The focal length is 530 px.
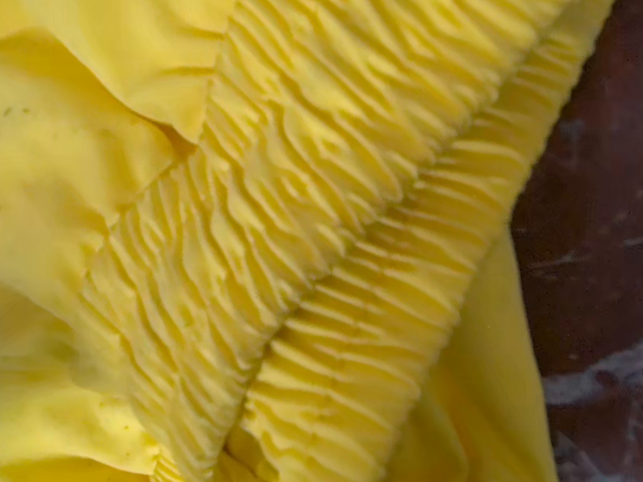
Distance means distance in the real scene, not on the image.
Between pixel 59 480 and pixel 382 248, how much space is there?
170 millimetres

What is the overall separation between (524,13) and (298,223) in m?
0.045

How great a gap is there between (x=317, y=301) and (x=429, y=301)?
0.018 meters

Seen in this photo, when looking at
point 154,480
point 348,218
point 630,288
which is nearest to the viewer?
point 348,218

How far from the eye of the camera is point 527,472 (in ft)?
0.354

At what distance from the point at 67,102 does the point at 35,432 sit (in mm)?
128

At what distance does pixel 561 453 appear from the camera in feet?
0.371

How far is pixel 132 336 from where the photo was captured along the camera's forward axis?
0.105 metres

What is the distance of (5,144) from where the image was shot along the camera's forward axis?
0.124 meters

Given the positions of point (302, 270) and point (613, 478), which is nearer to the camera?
point (302, 270)

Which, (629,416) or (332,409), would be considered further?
(629,416)

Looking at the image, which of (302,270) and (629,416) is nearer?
(302,270)

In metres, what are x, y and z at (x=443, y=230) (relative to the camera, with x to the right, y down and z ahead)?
(0.019, -0.001, 0.084)

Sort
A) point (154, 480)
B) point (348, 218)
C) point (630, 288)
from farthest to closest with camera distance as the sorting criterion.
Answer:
point (154, 480)
point (630, 288)
point (348, 218)

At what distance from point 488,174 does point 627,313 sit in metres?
0.046

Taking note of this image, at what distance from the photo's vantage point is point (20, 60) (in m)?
0.132

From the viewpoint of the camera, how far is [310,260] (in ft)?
0.272

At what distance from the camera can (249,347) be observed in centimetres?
8.6

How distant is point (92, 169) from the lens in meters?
0.116

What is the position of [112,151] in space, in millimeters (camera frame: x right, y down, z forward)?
(-44, -17, 115)

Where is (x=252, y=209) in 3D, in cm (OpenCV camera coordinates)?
(-1.1, -0.5, 8.9)

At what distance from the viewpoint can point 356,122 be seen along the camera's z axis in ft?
0.273

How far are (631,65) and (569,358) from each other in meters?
0.056
